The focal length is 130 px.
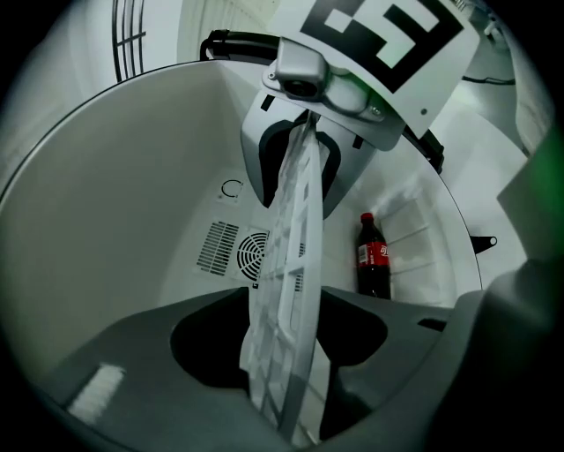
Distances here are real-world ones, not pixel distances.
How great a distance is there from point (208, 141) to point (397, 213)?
0.38 meters

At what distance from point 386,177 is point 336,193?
20.8 cm

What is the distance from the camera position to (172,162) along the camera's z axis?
0.411 ft

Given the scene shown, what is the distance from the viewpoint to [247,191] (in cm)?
26.6

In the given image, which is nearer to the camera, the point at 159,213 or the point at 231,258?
the point at 159,213

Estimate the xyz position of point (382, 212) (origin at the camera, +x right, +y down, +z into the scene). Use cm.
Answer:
(23.5, -2.9, 26.1)

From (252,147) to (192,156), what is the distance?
122mm

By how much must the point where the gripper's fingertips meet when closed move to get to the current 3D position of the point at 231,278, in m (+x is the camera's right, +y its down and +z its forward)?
(-0.084, 0.029, 0.080)

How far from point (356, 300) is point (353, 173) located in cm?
9.3

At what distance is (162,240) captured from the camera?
0.481 ft

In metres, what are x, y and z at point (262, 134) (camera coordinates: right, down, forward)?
(-0.015, -0.074, 0.096)

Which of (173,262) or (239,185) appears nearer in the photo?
(173,262)

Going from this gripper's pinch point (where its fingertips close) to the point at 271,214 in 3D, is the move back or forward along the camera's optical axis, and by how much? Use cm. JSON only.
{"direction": "forward", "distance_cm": 14.8}

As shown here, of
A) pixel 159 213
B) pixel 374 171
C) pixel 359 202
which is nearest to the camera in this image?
pixel 159 213

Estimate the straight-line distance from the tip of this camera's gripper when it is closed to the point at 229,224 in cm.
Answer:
16.2

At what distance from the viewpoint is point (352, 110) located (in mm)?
62

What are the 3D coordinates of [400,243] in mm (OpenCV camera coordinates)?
(234, 36, 207)

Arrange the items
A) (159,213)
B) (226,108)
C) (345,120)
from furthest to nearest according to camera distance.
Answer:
(226,108) → (159,213) → (345,120)

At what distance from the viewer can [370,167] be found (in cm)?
21.7

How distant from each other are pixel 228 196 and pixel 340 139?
22.2 cm

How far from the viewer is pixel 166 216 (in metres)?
0.15

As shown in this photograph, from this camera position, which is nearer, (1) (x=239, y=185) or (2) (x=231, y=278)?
(2) (x=231, y=278)

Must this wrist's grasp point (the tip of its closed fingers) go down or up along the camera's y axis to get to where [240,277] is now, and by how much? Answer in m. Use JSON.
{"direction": "down", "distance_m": 0.028}

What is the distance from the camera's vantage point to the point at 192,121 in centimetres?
12.6

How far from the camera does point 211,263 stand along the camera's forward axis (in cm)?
19.2

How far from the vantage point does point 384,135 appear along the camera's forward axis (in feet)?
0.22

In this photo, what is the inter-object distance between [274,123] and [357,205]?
29.6cm
